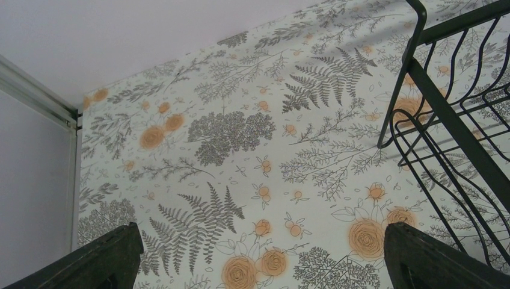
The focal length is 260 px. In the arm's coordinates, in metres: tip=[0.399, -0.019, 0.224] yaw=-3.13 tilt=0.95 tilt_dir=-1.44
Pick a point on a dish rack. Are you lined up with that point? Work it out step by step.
Dish rack: at (456, 159)
Going straight down, the gripper lands at: (296, 271)
Gap right in the picture ≈ 0.193 m
Gap up in the picture ≈ 0.112 m
Picture right, in the arm's axes = (cos(yaw), sin(yaw)) = (cos(-3.13), sin(-3.13)) = (-1.000, -0.012)
Picture up, in the arm's axes = (-sin(yaw), cos(yaw)) = (0.012, -1.000)
Move = gap right · picture right + gap up · picture up = 0.193 · (-1.000, -0.012) + 0.112 · (0.012, -1.000) = (-0.192, -0.114) m
New position = tip + move = (0.399, -0.019) + (-0.192, -0.114) = (0.207, -0.133) m
Distance to move = √((-0.192)² + (-0.114)²) = 0.223 m
Lined up (within 0.02 m)? 0.223 ≥ 0.02, so no
